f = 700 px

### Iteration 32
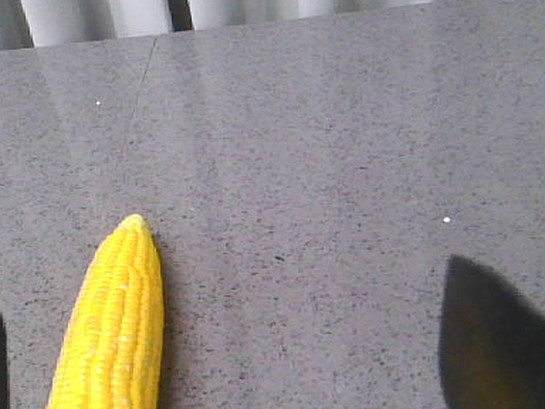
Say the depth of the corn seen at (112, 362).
31.9 cm
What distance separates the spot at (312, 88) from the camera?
59.6 cm

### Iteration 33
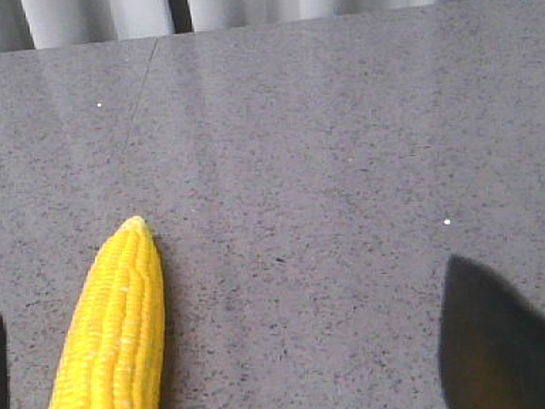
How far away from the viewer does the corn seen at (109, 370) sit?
31.7 cm
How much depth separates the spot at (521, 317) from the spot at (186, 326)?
30.0 cm
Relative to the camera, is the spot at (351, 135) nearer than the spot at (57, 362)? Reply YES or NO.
NO
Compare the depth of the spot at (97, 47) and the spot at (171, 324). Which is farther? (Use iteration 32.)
the spot at (97, 47)
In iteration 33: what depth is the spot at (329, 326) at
39.2 cm
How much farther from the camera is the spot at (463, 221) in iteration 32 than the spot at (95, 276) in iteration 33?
7.1 cm
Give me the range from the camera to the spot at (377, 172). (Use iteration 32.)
49.5 cm
